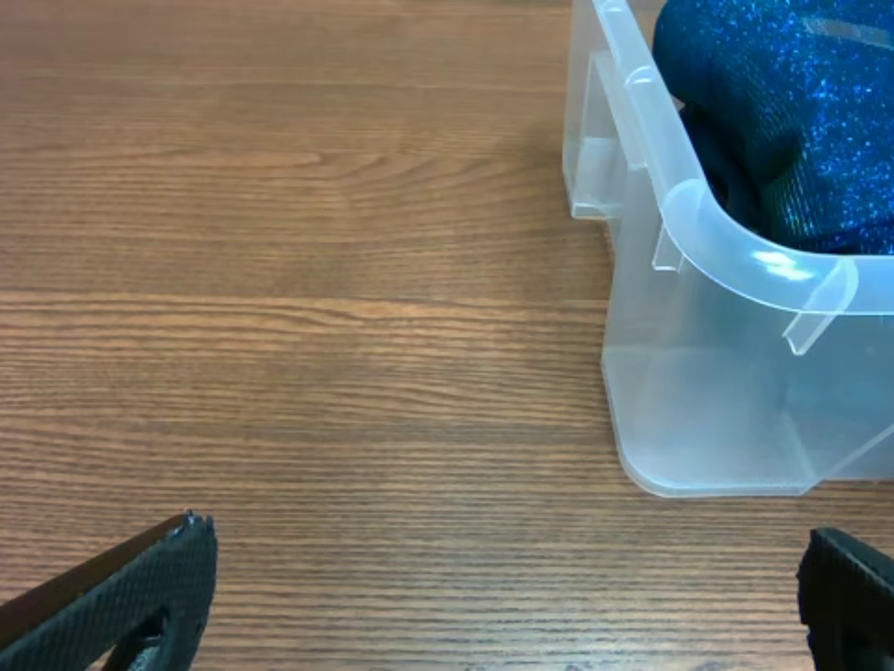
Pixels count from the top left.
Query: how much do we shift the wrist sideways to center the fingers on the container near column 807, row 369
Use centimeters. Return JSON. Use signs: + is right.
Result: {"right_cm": 8.7}
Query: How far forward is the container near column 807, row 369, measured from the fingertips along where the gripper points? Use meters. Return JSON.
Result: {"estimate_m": 0.080}
